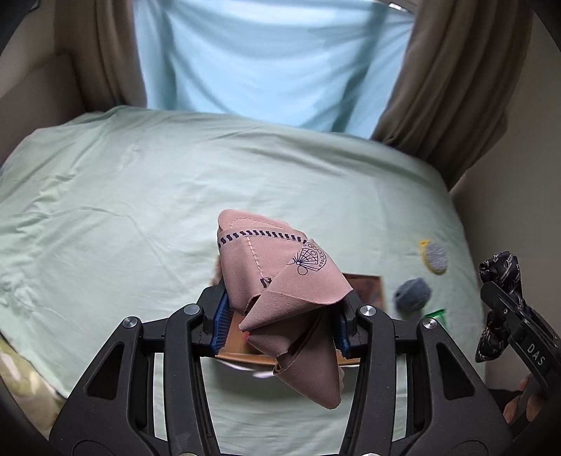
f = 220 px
**Tell me the distance from the camera to the point at (198, 145). [centimeters] Digits only.**
64.3

**distance camera the pink cloth near (281, 281)
[centimeters] Digits only.**
8.4

**Tell me the distance from the camera to the point at (312, 142). [centimeters] Digits only.**
68.8

